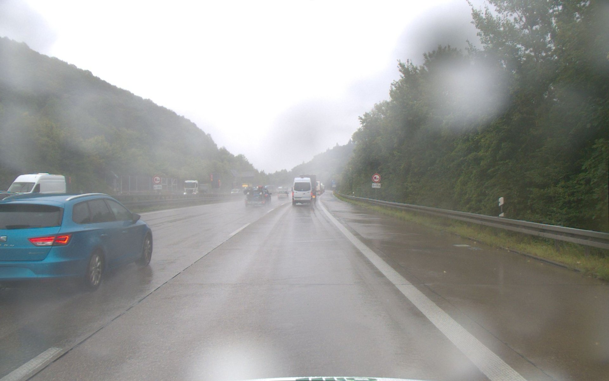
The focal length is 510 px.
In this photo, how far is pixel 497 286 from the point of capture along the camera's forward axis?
317 inches

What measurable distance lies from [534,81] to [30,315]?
60.5 feet

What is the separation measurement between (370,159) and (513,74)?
24.1 metres

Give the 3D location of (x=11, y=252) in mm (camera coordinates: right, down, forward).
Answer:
(-3187, 664, 5484)

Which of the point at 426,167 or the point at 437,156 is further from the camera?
the point at 426,167

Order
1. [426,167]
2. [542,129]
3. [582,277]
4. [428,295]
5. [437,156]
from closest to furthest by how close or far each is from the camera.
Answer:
[428,295] → [582,277] → [542,129] → [437,156] → [426,167]

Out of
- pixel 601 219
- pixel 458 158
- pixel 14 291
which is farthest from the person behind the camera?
pixel 458 158

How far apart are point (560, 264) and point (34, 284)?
960 cm

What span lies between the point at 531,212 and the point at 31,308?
770 inches

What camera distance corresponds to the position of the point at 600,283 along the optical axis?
29.5ft

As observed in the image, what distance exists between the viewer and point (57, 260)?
244 inches

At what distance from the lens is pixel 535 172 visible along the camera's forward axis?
2077 cm

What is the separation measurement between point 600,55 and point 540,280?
962cm

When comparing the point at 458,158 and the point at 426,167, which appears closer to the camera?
the point at 458,158

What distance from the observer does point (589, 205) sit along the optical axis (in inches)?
697

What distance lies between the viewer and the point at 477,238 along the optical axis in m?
15.5

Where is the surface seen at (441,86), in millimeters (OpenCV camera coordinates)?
(8899, -6486, 34458)

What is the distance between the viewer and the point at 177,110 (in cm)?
4438

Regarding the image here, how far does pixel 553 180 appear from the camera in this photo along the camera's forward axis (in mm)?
19623

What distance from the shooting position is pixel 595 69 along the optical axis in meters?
15.5

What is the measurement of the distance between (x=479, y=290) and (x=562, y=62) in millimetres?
14478

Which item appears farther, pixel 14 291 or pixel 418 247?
pixel 418 247

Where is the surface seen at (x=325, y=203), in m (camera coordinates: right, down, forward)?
(1.41, 1.30, 44.80)
